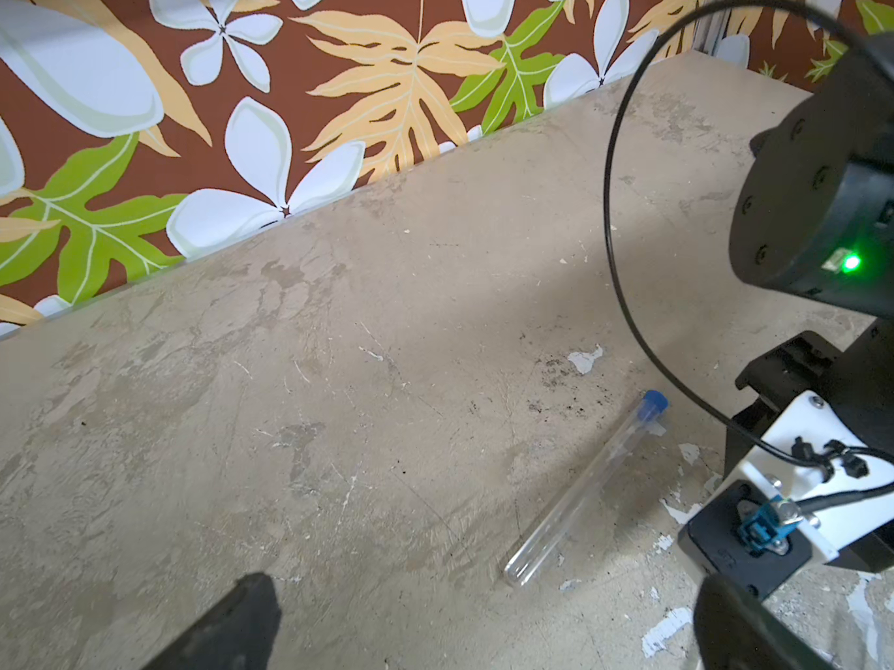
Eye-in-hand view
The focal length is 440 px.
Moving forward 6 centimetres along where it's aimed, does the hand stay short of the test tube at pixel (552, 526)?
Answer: yes
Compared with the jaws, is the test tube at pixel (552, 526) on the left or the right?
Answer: right
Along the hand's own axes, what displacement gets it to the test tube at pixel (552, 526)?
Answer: right 4.1 centimetres; down 12.8 centimetres; forward 13.7 centimetres
